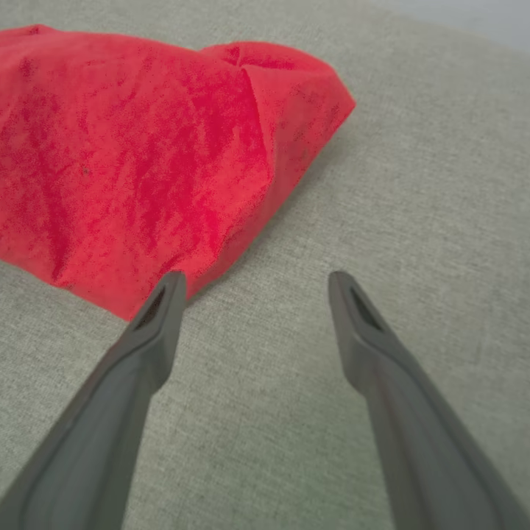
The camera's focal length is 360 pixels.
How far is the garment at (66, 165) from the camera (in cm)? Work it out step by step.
Real span ≈ 10.5 cm
Endpoints: (66, 288), (68, 32)
Span in pixels = √((68 − 66)² + (288 − 32)²) = 256 px
Depth = focal length × real span ÷ span in pixels = 360 × 10.5 ÷ 256 = 14.8 cm
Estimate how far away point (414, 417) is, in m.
0.064
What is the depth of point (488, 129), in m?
0.208
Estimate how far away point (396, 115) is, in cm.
20.8
